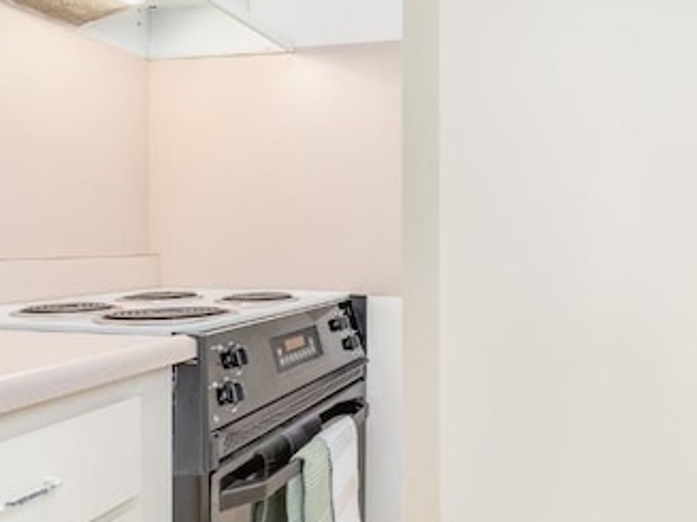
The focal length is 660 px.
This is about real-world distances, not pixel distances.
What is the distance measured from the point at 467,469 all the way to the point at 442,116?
1183 mm

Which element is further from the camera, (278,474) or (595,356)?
(595,356)

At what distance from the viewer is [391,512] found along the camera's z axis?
179 cm

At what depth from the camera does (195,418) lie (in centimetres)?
115

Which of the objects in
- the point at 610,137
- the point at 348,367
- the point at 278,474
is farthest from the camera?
the point at 610,137

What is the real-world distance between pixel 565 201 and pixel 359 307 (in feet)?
2.53

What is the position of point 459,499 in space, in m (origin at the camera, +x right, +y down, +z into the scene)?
(0.38, 0.80, 2.20)

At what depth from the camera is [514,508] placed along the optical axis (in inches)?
83.5

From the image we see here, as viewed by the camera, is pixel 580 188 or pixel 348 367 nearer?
pixel 348 367

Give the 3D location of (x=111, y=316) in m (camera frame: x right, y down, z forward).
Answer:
(-0.43, 0.10, 1.36)

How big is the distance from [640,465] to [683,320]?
0.48 metres

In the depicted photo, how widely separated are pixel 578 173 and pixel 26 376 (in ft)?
5.38

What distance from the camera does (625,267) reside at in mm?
1957

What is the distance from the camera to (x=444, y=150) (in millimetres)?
2162

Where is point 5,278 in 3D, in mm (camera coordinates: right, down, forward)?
(-751, 35, 1650)

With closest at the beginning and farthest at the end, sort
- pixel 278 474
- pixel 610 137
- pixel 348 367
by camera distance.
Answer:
pixel 278 474 → pixel 348 367 → pixel 610 137

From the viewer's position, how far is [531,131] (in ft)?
6.74

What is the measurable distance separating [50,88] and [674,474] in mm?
2067

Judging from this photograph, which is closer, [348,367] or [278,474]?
[278,474]

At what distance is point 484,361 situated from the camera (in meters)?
2.14

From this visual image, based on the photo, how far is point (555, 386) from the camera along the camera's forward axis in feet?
6.75

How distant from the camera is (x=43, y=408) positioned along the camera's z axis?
0.92 m

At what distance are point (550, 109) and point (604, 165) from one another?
0.25 m
